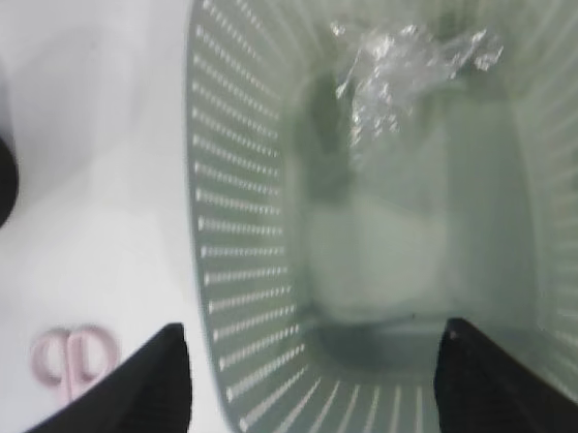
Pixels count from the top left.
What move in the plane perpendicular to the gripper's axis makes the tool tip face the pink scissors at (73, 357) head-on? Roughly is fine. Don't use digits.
Left by fourteen centimetres; down by twelve centimetres.
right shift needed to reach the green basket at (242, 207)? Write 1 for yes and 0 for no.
0
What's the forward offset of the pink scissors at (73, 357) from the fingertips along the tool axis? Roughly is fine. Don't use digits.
Fifteen centimetres.
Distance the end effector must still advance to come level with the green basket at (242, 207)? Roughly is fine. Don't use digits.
Thirteen centimetres.
